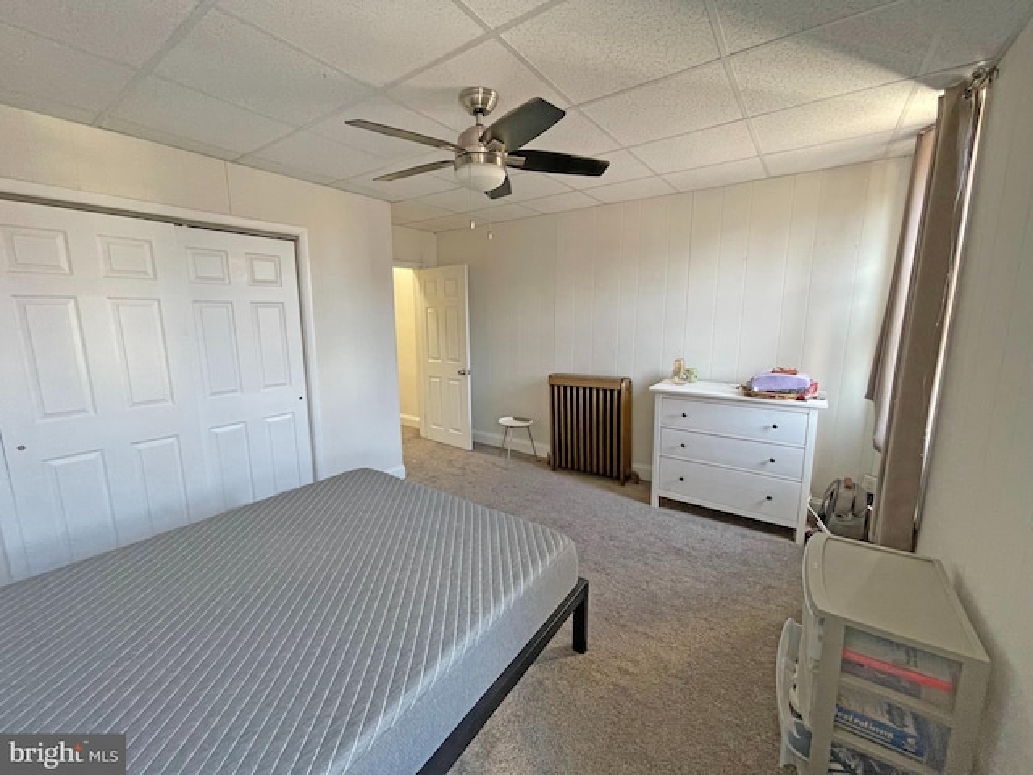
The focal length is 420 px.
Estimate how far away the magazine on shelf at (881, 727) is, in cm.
116.3
